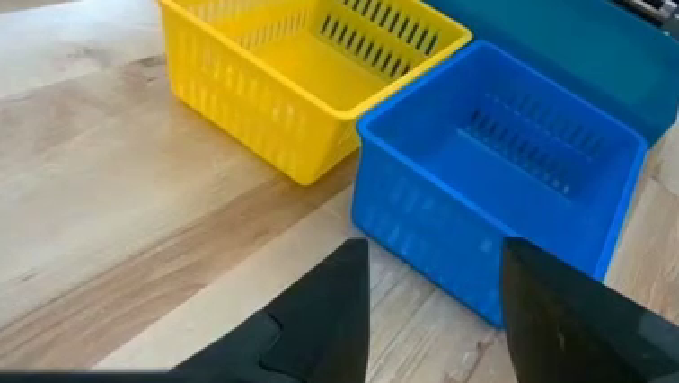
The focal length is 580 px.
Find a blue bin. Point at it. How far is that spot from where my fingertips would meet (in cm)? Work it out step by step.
Where the fingertips would meet: at (442, 266), depth ≈ 11.0 cm
Blue bin: at (498, 160), depth ≈ 35.6 cm
Ahead = object depth − fingertip depth = 35.6 − 11.0 = 24.6 cm
Right of the fingertips ≈ 5.7 cm
Down from the fingertips ≈ -2.2 cm
Distance = √(ahead² + right² + down²) = √(24.6² + 5.7² + (-2.2)²) = 25.3 cm
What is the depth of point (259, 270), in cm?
23.6
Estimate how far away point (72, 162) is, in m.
0.242
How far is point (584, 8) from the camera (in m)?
0.486
